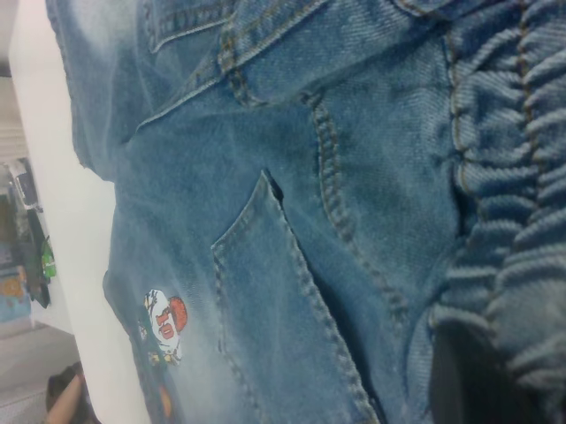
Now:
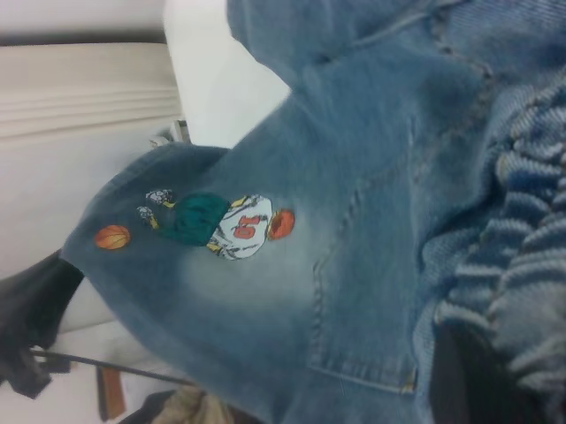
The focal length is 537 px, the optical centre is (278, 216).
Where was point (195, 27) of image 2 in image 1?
[40, 84]
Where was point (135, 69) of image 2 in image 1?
out of view
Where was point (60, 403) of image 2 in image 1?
out of view
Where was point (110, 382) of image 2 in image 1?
out of view
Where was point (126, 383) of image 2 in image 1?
out of view
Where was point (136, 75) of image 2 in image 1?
out of view
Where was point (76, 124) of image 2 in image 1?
out of view
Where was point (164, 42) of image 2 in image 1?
[12, 75]
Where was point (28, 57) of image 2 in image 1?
out of view
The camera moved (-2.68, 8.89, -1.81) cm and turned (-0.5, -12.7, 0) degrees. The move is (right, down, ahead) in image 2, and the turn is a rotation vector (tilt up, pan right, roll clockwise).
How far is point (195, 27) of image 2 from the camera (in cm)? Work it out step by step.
Match in image 1: (40, 84)
Lens distortion: small
With the camera's turn undone = (40, 84) rotated by (0.5, 12.7, 0) degrees = (171, 88)
Disparity in y = 88 - 27 = 61 px
Pixels from centre = 88 - 216 = -128 px
Depth = (focal length * move down - pixels from centre * move ahead) / disparity = (537 * 8.89 - (-128) * (-1.81)) / 61 = (4773.93 - 231.68) / 61 = 4542.25 / 61 = 74.5 cm
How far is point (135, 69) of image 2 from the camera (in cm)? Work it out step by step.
Match in image 1: out of view, so can't triangulate
Depth ~ 106.3 cm
